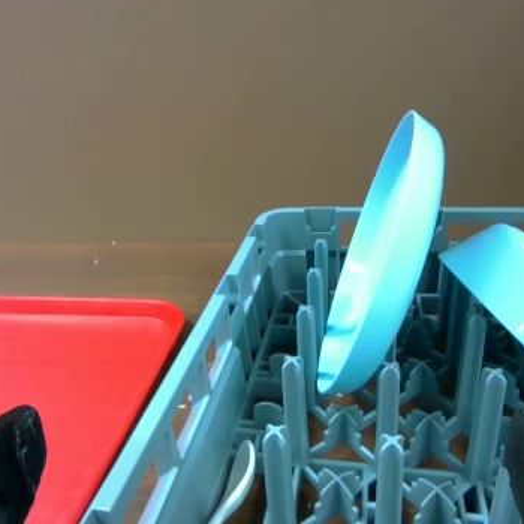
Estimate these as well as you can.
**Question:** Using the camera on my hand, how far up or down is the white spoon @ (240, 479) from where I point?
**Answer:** down: 16.5 cm

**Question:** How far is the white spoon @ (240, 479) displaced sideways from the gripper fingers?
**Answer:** left: 2.1 cm

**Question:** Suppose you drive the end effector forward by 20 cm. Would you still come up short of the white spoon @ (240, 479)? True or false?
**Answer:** false

